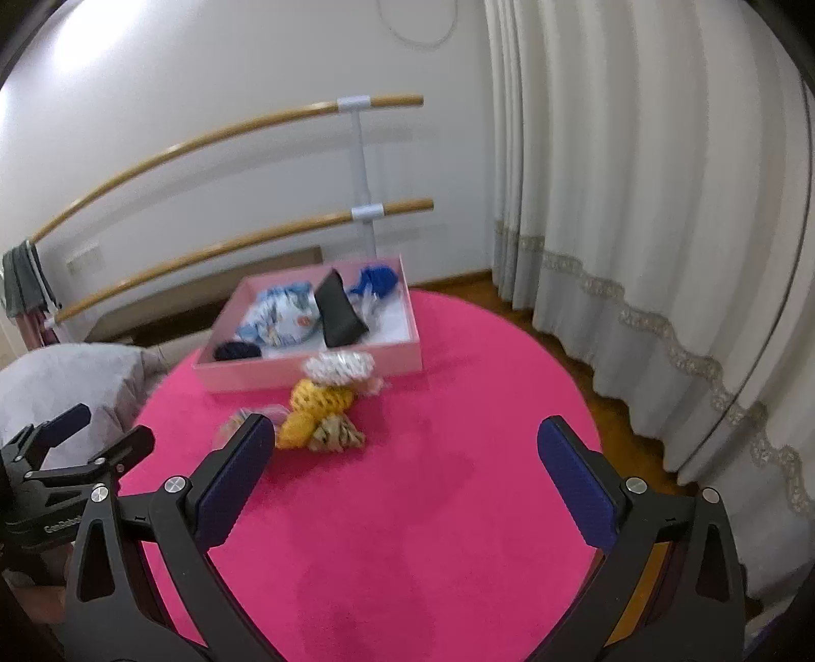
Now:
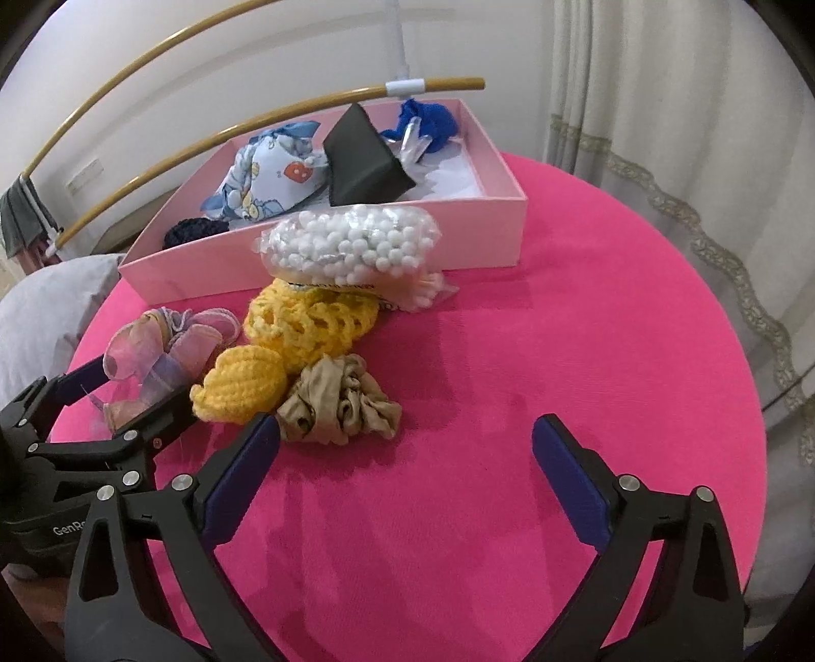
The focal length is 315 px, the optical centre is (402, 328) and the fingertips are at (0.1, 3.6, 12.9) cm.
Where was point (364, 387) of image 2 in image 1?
[349, 427]
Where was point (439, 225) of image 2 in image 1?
[375, 361]
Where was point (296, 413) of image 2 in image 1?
[321, 436]
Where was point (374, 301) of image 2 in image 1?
[351, 392]
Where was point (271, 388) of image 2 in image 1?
[309, 428]
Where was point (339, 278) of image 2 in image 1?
[338, 382]
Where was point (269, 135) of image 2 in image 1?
[283, 292]
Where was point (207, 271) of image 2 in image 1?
[256, 377]
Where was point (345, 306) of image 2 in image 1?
[339, 394]
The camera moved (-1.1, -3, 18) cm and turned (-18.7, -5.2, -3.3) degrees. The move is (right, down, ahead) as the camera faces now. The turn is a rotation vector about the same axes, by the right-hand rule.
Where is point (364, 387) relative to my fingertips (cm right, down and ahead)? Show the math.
Match in image 1: (349, 427)
Lens distortion: too large to triangulate
Depth ≈ 12.6 cm
Right of the camera = (x - centre x) * depth / focal length = (364 - 402) * 12.6 / 315 = -1.5 cm
Down from the camera = (y - centre y) * depth / focal length = (387 - 328) * 12.6 / 315 = 2.4 cm
From the fingertips = (right, down, depth) - fingertips = (-1.5, 2.4, 12.6) - (0.1, 3.6, 12.9) = (-1.6, -1.2, -0.3) cm
Would closing now pinch that exact spot? maybe
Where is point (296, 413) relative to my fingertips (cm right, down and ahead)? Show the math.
Match in image 1: (321, 436)
Lens distortion: too large to triangulate
Depth ≈ 11.2 cm
Right of the camera ≈ -4.0 cm
Down from the camera ≈ 3.2 cm
From the fingertips = (right, down, depth) - fingertips = (-4.0, 3.2, 11.2) - (0.1, 3.6, 12.9) = (-4.1, -0.4, -1.7) cm
Would closing now pinch that exact spot? maybe
